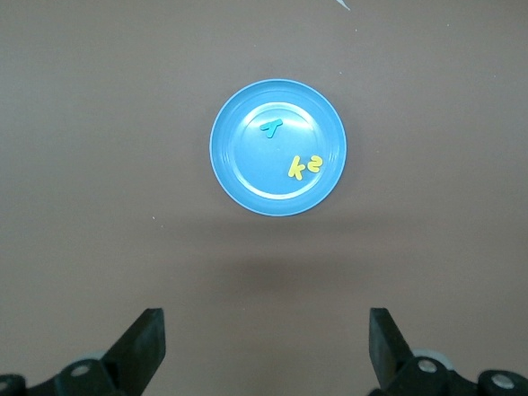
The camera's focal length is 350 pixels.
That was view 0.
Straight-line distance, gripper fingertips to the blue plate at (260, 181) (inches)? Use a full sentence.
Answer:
The straight-line distance between the gripper tips and the blue plate at (260, 181) is 14.5 in.
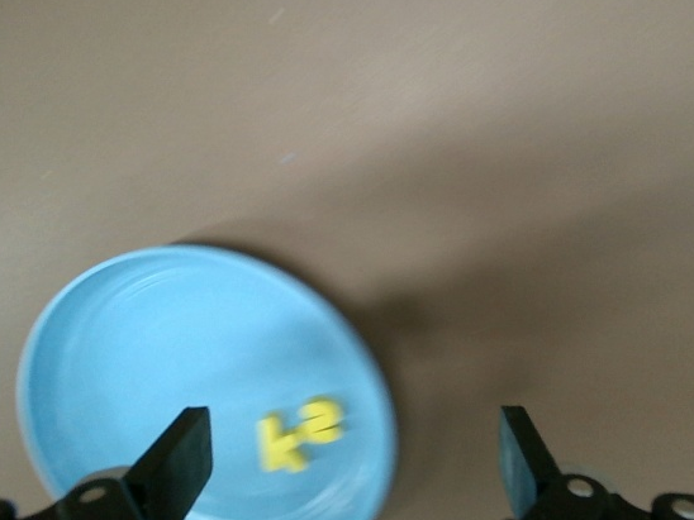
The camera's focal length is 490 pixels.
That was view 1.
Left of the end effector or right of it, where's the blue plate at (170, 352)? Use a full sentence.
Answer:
The lateral correction needed for the blue plate at (170, 352) is to the left.
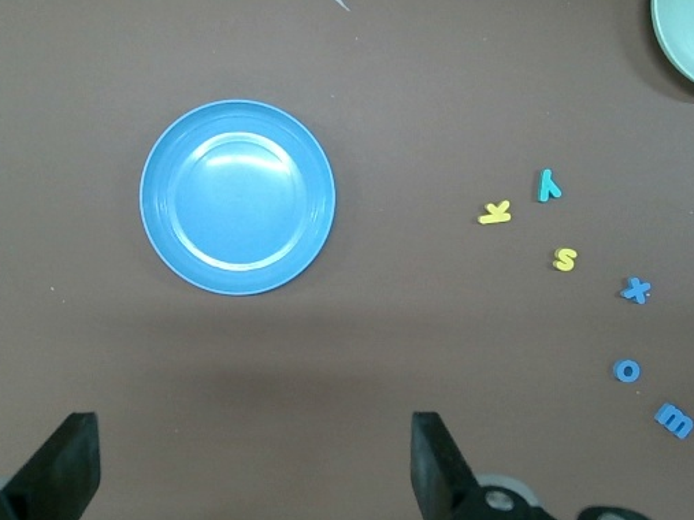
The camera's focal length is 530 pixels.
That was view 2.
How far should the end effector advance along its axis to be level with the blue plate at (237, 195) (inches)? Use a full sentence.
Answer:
Depth-wise, along the approach, the blue plate at (237, 195) lies in front of the fingers by 15.7 in.
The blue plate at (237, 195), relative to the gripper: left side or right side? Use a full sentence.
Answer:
With the gripper as reference, the blue plate at (237, 195) sits to the left.
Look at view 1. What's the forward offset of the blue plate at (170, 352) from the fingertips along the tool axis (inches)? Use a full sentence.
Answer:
The approach-axis offset between the TCP and the blue plate at (170, 352) is 3.9 in.
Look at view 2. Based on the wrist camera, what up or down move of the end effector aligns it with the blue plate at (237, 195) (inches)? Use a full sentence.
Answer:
Looking through the wrist camera, the vertical separation between the gripper's forward line and the blue plate at (237, 195) is 2.3 in up.
